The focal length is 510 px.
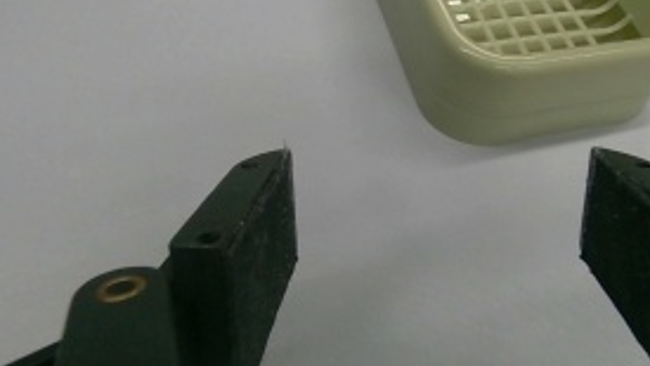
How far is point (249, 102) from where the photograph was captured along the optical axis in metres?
0.17

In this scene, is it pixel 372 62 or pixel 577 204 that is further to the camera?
pixel 372 62

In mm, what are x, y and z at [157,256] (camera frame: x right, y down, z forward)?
(-44, 19, 144)

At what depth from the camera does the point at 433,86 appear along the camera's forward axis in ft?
0.51

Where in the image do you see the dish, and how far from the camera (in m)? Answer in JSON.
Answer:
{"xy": [521, 3], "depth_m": 0.171}

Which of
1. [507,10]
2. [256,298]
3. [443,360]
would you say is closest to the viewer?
[256,298]

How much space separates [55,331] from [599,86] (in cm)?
16.2

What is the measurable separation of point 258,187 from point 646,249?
0.06 m

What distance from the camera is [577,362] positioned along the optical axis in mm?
126

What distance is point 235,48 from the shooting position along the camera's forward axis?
18.3 centimetres

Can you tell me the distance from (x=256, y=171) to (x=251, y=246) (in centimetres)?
1.9

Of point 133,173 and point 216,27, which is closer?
point 133,173

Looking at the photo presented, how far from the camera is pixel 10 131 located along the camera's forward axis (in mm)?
165

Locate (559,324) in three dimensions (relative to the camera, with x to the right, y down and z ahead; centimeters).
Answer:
(6.2, 3.8, 13.1)

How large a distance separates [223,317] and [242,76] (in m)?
0.12

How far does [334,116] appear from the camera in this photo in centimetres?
16.7

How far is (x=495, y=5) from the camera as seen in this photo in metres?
0.17

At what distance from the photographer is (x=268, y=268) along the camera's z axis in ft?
0.28
